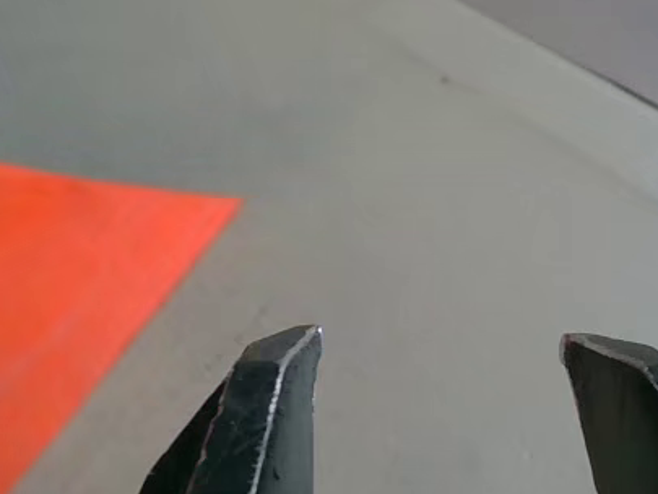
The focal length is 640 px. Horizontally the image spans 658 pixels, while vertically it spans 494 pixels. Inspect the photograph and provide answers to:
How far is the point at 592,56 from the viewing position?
0.906 feet

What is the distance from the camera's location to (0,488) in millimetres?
146

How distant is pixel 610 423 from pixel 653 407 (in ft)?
0.04

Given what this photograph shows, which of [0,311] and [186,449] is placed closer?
[186,449]

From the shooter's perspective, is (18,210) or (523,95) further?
(523,95)

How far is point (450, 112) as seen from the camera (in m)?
0.25

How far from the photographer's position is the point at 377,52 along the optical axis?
27.6cm

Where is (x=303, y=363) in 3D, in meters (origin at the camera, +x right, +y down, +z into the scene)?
(-0.003, 0.015, 0.084)

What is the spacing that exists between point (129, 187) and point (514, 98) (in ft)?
0.50

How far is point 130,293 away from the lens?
0.603 ft

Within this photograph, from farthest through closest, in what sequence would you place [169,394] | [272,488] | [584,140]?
1. [584,140]
2. [169,394]
3. [272,488]

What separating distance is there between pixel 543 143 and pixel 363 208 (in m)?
0.08

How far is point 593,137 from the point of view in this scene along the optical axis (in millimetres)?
242

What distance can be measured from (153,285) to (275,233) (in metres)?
0.04

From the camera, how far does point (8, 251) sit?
0.627 feet

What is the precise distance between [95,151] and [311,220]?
78 mm

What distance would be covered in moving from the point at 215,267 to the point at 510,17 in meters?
0.20

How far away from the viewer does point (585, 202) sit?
0.22 meters

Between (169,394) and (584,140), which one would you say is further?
(584,140)

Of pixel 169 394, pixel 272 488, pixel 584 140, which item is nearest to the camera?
pixel 272 488

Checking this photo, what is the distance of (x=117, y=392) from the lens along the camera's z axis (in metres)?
0.16

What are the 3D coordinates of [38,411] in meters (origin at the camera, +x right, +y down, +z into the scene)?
(-0.069, 0.040, 0.159)

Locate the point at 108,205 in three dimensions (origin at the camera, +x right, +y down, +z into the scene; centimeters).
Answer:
(-6.7, -1.2, 20.5)
